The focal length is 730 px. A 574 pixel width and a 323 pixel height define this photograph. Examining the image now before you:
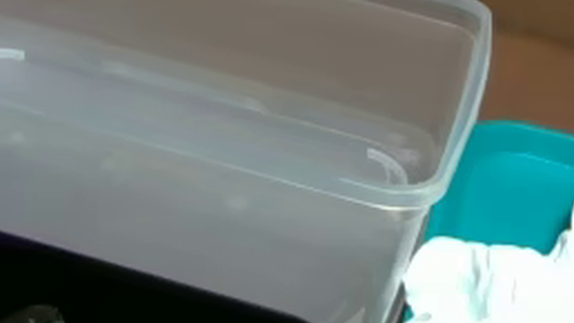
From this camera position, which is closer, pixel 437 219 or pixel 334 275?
pixel 334 275

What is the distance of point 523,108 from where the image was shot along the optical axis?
0.49 m

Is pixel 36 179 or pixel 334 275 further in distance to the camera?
pixel 36 179

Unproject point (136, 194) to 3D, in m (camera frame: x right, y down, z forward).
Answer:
(-0.056, 0.012, 0.297)

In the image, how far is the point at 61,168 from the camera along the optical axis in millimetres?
307

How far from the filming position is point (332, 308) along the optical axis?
29.6cm

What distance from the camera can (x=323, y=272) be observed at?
0.28 meters

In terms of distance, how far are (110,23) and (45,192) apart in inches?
6.62

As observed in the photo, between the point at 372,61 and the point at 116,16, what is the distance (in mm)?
161

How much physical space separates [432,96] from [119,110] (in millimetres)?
181

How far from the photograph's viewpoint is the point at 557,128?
0.47m

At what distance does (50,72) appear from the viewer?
466 mm

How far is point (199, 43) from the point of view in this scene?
446 millimetres

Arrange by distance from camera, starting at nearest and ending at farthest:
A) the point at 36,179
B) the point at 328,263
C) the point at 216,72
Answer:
the point at 328,263 < the point at 36,179 < the point at 216,72

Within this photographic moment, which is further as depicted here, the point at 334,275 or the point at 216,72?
the point at 216,72

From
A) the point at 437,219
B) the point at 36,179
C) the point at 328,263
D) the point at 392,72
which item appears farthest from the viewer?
the point at 392,72

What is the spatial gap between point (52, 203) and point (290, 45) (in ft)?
0.52

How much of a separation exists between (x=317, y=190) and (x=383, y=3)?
0.17m

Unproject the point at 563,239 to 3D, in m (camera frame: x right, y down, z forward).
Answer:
(0.138, 0.040, 0.349)

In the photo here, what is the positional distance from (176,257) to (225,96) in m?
0.16

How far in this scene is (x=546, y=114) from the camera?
19.15 inches

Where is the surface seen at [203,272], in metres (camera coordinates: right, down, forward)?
(-0.033, 0.045, 0.316)

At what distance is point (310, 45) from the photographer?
0.42 m
